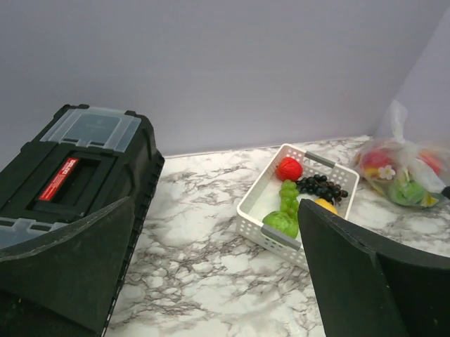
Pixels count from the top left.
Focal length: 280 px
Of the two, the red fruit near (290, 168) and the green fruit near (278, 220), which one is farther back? The red fruit
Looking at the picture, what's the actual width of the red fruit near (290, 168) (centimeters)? 6.0 centimeters
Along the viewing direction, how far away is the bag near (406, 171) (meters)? 0.686 meters
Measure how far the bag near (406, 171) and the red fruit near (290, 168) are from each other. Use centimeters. 29.1 centimeters
